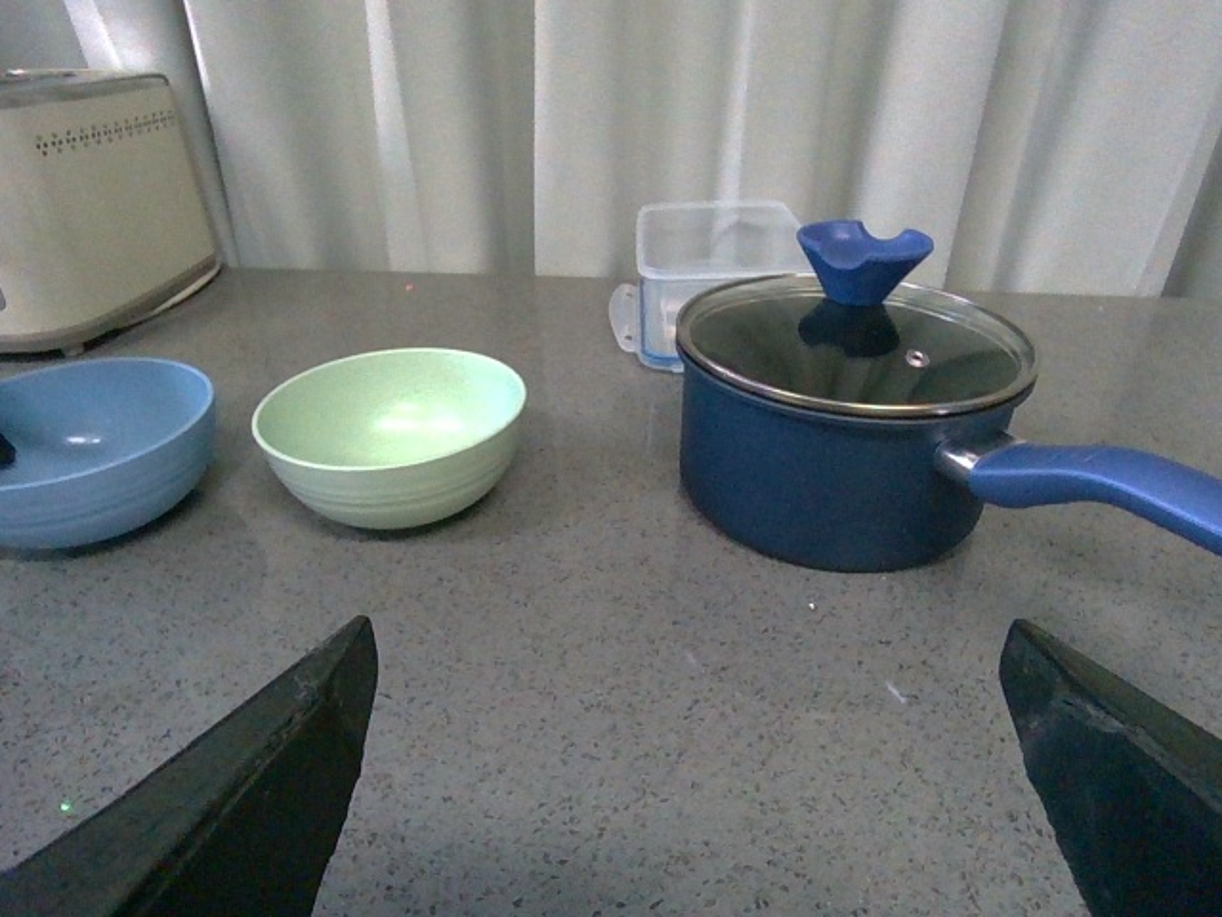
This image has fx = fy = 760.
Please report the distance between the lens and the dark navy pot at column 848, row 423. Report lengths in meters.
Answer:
Approximately 0.30 m.
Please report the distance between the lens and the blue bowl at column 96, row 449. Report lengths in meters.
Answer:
Approximately 0.42 m.
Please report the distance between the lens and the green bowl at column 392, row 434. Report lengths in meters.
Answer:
Approximately 0.43 m.
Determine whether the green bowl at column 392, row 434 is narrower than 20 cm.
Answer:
Yes
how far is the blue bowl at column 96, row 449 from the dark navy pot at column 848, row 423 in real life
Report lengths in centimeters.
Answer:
My estimate is 40 cm.
